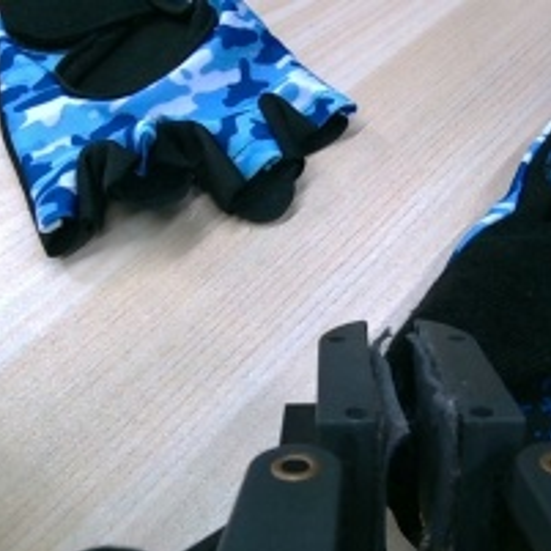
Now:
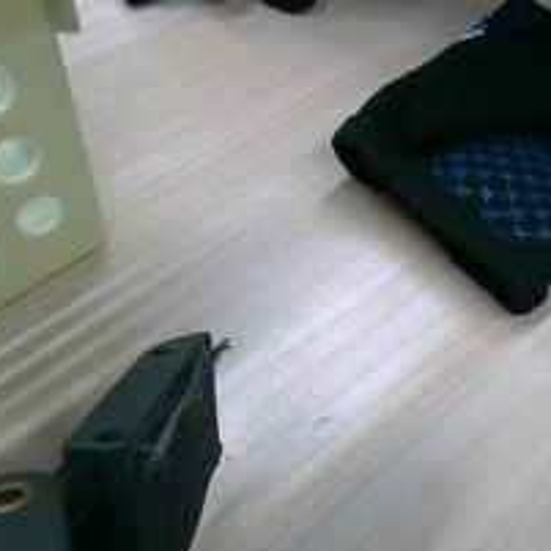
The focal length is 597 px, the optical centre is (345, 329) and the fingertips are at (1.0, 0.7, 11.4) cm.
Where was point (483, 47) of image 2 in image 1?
[516, 246]
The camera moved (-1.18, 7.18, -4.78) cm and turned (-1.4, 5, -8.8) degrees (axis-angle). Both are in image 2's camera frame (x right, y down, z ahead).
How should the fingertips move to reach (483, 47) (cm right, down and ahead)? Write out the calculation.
Same point in image 1: (516, 246)
Lens distortion: small
Without the rotation = (516, 246) rotated by (1.4, -5, 8.8) degrees = (473, 256)
Shift in y = 256 - 47 = 209 px
Pixels from centre = 256 - 329 = -73 px
Depth = (focal length × move down - pixels from centre × move ahead) / shift = (597 × 7.18 - (-73) × (-4.78)) / 209 = (4286.46 - 348.94) / 209 = 3937.52 / 209 = 18.8 cm
Right of the camera = (x - centre x) × depth / focal length = (483 - 345) × 18.8 / 597 = 4.3 cm
Down from the camera = (y - centre y) × depth / focal length = (47 - 329) × 18.8 / 597 = -8.9 cm
Offset = (right, down, depth) - fingertips = (4.3, -8.9, 18.8) - (1.0, 0.7, 11.4) = (3.3, -9.6, 7.4) cm
Between the fingers? no
